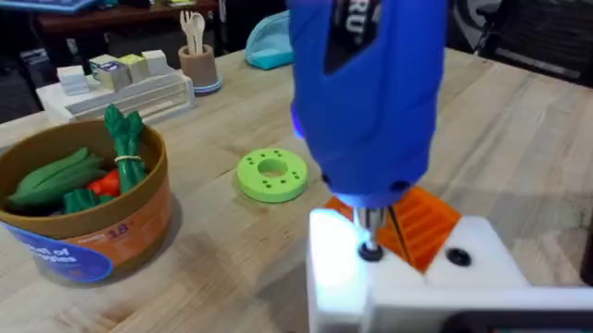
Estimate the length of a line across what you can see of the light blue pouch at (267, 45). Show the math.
Physical span: about 9.6 cm
Endpoints: (265, 18), (270, 68)
Span in the image = sqrt((270 - 265)^2 + (68 - 18)^2) = 50 px
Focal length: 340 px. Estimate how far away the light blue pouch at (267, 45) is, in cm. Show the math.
Depth = focal length * physical span / span in the image = 340 * 9.6 / 50 = 65.3 cm
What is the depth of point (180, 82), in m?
0.530
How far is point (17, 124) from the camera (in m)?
0.496
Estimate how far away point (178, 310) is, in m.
0.292
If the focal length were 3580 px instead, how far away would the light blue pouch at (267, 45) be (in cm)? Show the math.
Depth = focal length * physical span / span in the image = 3580 * 9.6 / 50 = 687.4 cm
